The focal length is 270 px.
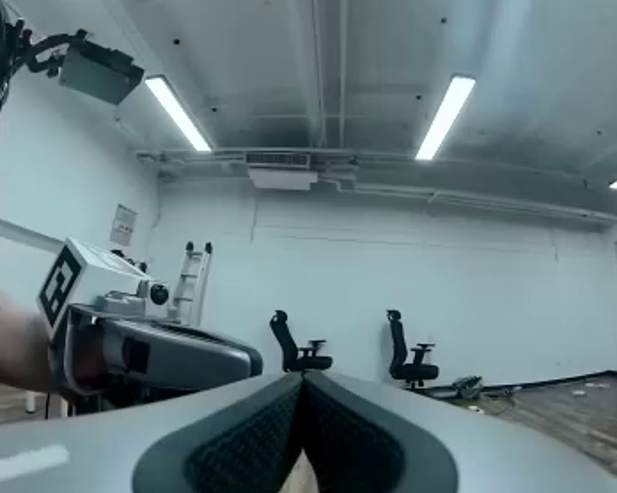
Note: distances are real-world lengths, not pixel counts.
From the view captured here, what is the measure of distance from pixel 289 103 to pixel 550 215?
4.442 meters

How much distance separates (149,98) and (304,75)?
1.938 metres

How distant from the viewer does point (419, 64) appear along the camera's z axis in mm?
2425

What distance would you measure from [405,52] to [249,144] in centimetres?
248.4

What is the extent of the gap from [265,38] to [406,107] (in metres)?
1.896

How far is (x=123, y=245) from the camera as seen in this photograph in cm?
360.7

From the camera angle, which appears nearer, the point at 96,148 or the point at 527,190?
the point at 96,148

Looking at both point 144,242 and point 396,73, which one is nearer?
point 396,73

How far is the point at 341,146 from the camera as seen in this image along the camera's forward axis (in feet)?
12.420

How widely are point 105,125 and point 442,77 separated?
4246mm

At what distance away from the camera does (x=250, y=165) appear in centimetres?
343.6

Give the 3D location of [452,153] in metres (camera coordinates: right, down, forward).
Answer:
(2.272, -1.460, 3.795)

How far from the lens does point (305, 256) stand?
155.95 inches

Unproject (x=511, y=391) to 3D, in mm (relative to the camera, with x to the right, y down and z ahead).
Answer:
(2920, 2082, 3046)

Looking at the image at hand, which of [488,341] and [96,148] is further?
[488,341]

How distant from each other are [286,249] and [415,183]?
7.219 feet

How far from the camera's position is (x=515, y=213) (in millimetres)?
3793

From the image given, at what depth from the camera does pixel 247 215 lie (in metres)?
4.184

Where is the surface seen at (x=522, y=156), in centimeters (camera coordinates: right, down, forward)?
(352.6, -147.0, 361.7)

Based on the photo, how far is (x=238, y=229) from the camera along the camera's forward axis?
13.604ft

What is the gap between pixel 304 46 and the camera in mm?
2214
